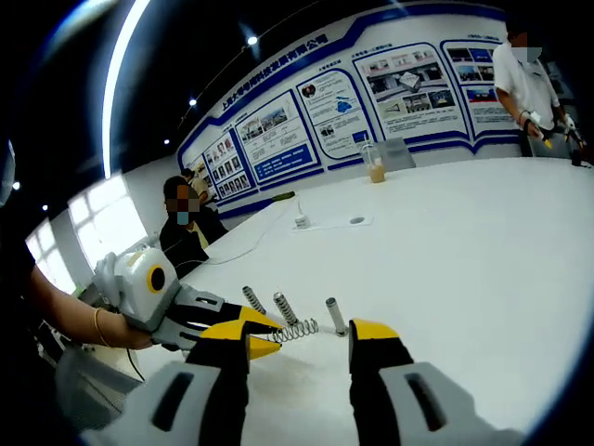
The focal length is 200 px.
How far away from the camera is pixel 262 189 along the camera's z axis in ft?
10.209

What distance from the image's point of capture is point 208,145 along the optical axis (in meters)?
3.228

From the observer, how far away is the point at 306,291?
12.68 inches

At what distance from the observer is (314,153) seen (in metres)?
2.339

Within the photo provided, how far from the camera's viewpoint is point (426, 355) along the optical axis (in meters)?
0.136

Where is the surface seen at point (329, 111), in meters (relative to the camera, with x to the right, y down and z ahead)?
(0.339, -1.366, 1.933)

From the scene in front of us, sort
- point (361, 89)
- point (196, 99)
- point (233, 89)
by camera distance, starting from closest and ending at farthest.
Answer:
point (361, 89), point (233, 89), point (196, 99)

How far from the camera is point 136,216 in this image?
330.2 cm

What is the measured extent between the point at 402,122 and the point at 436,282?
6.622 feet

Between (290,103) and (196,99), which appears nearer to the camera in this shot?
(290,103)

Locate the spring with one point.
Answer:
[295, 329]

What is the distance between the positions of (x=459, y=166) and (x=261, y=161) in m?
2.672

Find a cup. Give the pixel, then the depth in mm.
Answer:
(376, 171), 772 mm

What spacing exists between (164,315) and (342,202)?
0.679 meters

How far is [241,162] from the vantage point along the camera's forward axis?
3030 millimetres

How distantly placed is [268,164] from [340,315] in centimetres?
285.2

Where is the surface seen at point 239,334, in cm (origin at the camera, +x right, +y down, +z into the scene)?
(-2.8, 4.8, 7.8)

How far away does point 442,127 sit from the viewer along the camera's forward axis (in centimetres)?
138.7

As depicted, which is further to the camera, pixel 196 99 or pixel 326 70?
pixel 196 99
